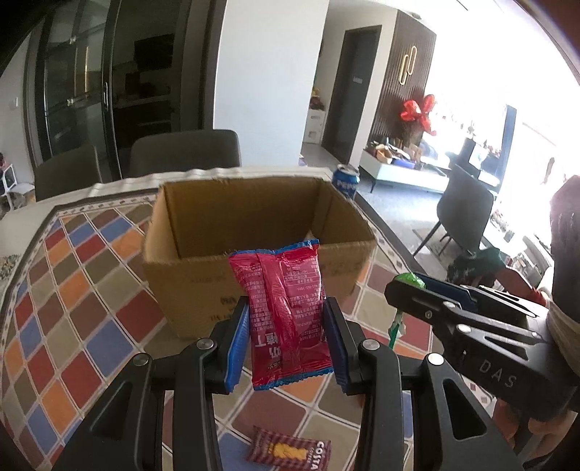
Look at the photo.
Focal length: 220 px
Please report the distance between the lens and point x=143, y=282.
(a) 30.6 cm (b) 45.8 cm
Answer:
(a)
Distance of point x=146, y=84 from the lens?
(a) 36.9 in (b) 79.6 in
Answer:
(b)
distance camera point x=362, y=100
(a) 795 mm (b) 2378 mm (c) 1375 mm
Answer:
(b)
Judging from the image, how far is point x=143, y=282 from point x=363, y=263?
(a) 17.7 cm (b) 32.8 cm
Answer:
(b)
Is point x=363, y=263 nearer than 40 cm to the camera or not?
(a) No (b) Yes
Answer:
(b)
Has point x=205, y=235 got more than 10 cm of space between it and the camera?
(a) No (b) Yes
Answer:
(b)
